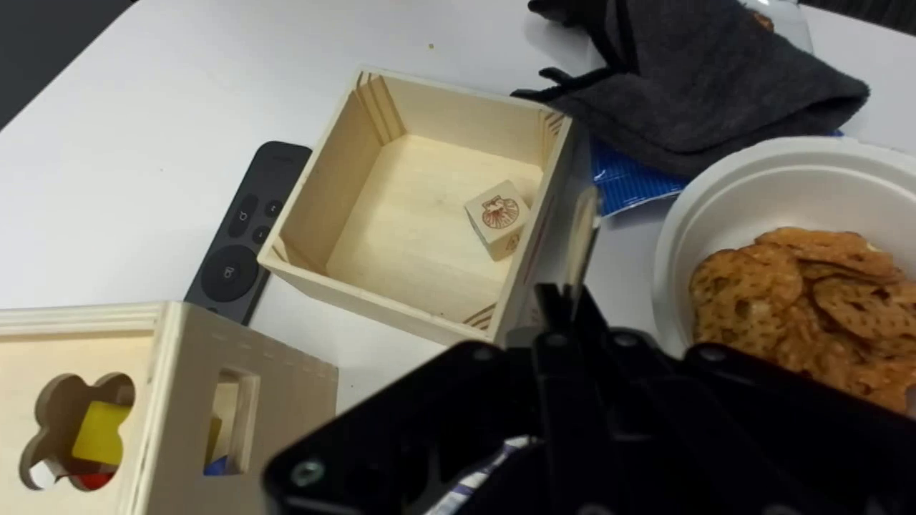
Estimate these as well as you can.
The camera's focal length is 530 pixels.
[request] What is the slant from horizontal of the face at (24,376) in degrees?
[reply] 3°
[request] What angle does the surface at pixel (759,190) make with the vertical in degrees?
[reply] 19°
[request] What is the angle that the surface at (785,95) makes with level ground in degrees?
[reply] 22°
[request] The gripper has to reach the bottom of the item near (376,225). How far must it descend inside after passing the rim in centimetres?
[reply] 6 cm
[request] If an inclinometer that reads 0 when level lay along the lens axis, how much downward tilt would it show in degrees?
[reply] 67°
